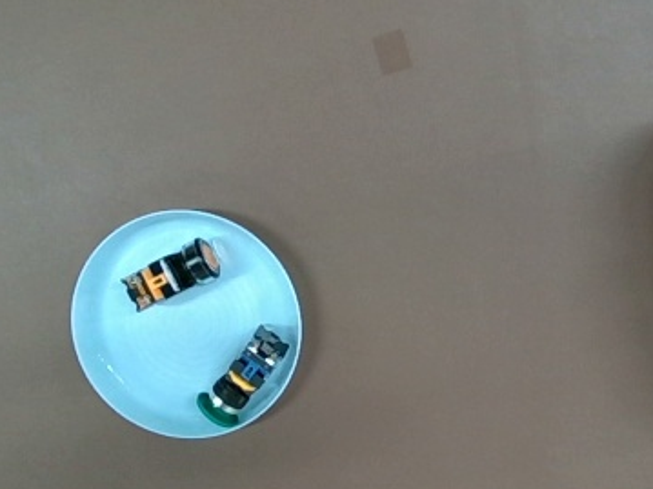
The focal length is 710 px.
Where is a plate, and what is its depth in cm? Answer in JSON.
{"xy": [148, 360], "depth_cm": 58.2}
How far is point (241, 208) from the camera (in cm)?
56.1
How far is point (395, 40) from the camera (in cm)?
53.6
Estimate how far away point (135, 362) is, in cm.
58.2
